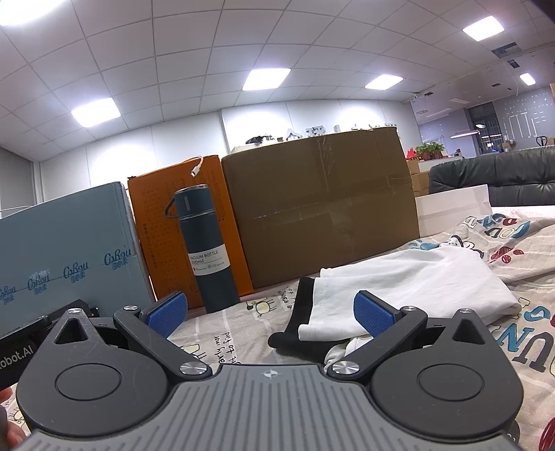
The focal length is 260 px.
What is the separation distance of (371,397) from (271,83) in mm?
3973

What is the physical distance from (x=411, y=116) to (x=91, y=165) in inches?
259.53

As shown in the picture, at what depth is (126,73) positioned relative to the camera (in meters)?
2.040

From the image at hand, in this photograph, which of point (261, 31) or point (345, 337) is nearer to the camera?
point (345, 337)

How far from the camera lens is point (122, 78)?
6.891ft

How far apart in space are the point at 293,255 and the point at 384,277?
24.5 centimetres

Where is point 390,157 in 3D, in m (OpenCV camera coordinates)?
(0.272, -0.165, 0.520)

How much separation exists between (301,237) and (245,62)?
9.605 feet

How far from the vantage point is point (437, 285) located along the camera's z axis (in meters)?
0.233

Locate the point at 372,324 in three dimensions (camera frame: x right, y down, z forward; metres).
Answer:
(0.048, 0.043, 0.108)

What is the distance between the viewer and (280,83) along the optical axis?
340.6 centimetres

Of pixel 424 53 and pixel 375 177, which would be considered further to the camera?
pixel 424 53

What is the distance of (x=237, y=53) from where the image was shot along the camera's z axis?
237.1 centimetres

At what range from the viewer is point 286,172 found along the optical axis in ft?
1.652

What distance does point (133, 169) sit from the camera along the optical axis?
3.484m

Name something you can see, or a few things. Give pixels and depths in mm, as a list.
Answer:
- printed sheet (229, 333): 286 mm
- flask (208, 250): 408 mm
- folded white shirt (409, 281): 272 mm
- black garment (298, 312): 290 mm

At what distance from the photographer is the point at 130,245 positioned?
410 mm

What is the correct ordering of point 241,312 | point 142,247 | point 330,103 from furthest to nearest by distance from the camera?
1. point 330,103
2. point 142,247
3. point 241,312
